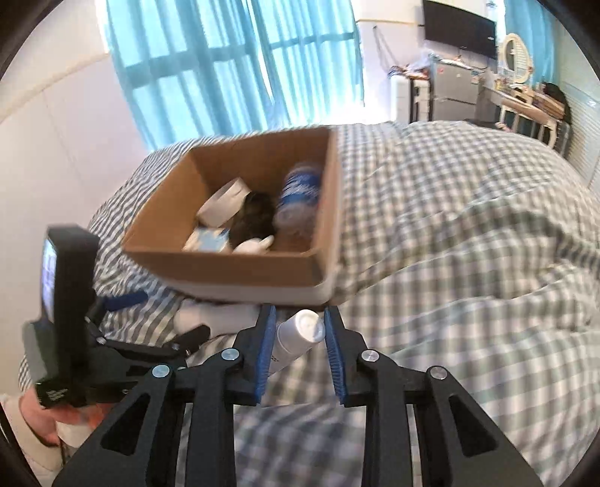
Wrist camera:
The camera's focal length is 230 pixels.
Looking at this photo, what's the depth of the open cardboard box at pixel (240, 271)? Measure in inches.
approximately 7.0 inches

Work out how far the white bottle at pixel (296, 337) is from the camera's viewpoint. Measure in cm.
approximately 10.1 centimeters

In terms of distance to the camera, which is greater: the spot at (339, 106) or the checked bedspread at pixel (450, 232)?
the spot at (339, 106)

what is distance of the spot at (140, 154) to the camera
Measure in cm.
approximately 71.2 centimeters

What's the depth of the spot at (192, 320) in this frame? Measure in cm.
approximately 22.4 centimeters

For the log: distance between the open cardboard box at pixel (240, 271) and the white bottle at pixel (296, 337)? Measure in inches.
approximately 3.6 inches

